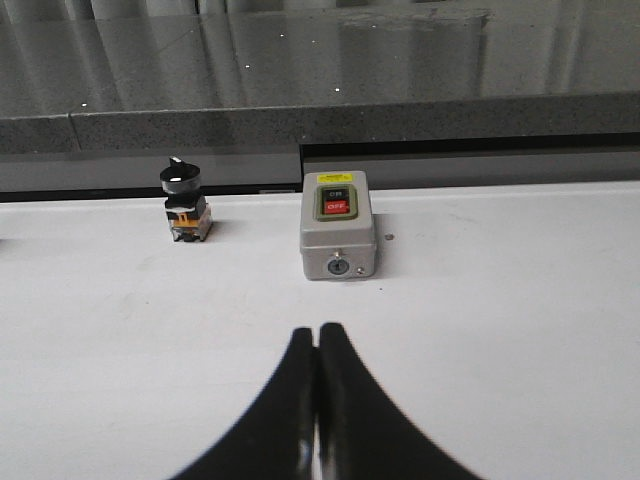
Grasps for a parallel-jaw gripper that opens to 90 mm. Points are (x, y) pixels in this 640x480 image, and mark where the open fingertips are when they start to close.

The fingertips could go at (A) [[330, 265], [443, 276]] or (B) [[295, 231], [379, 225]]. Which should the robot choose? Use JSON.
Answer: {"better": "B", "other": "finger_hits_object"}

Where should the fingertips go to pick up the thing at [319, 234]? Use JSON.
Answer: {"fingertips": [[291, 229], [383, 225]]}

